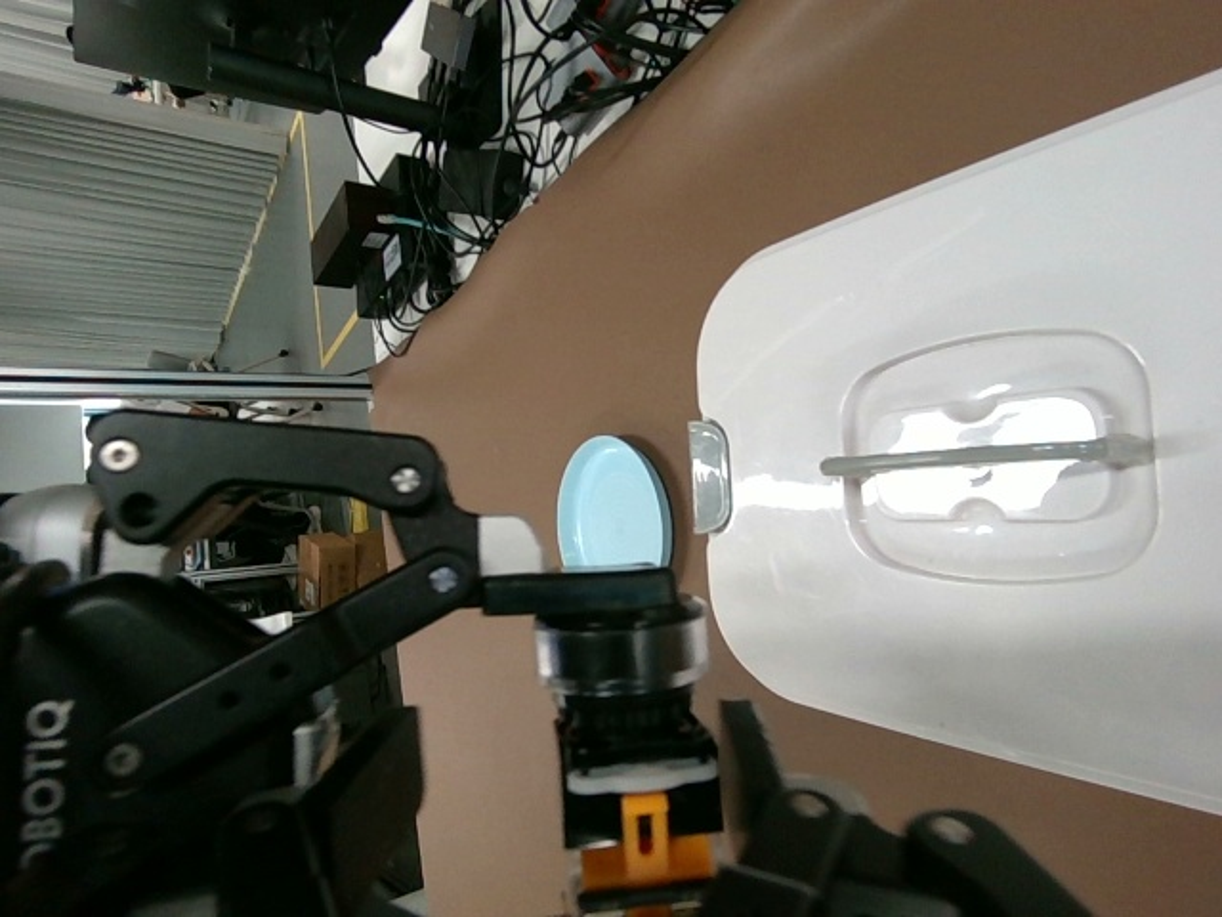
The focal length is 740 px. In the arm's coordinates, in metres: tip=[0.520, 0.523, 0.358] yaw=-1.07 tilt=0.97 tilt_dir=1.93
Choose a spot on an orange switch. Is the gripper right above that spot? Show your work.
Orange switch: at (631, 765)
Spot straight below the gripper: (1020, 611)
Offset right in the picture ≈ 0.036 m, after correcting for the viewing angle (in raw pixels, the point is left of the landing spot)
Offset up in the picture ≈ 0.006 m, after correcting for the viewing angle (in raw pixels, the point is below the landing spot)
Picture right, in the arm's axes = (cos(yaw), sin(yaw)) = (cos(-1.07), sin(-1.07)) = (0.480, -0.877)
Picture up, in the arm's axes = (-sin(yaw), cos(yaw)) = (0.877, 0.480)
Move = offset right * picture right + offset up * picture up = 0.036 * (0.480, -0.877) + 0.006 * (0.877, 0.480) = (0.023, -0.029) m
Target = tip + move = (0.520, 0.523) + (0.023, -0.029) = (0.543, 0.494) m
Distance to move = sqrt(0.023^2 + (-0.029)^2) = 0.037 m
Lined up (within 0.02 m)? 0.037 >= 0.02, so no
